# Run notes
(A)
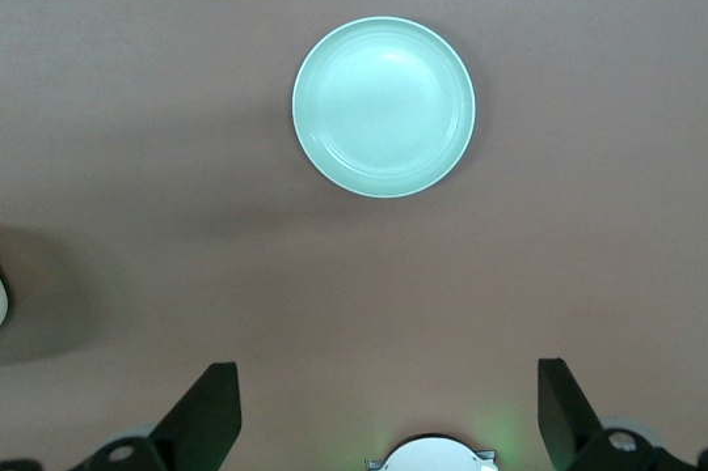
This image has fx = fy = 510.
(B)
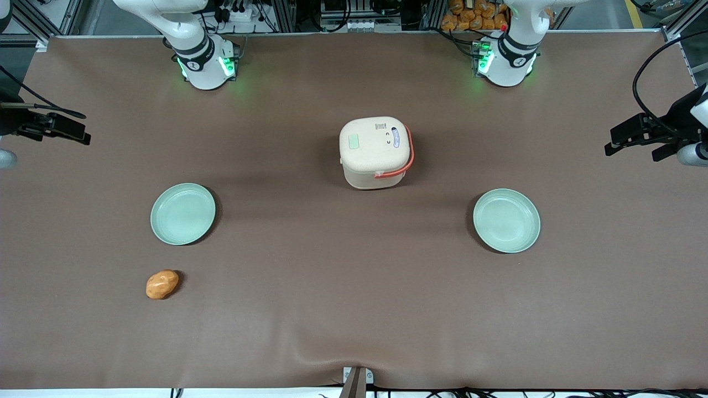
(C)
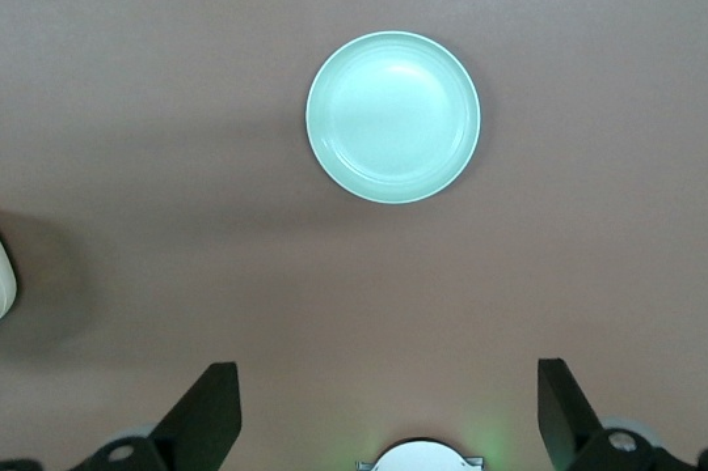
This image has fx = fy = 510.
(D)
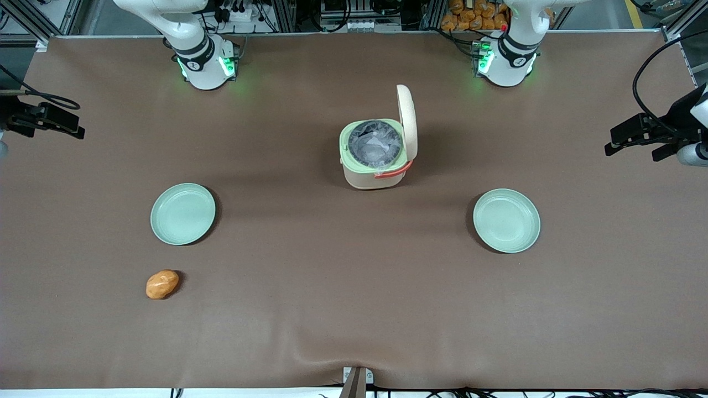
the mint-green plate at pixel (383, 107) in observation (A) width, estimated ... 20.0 cm
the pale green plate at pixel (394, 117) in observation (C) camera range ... 58.9 cm
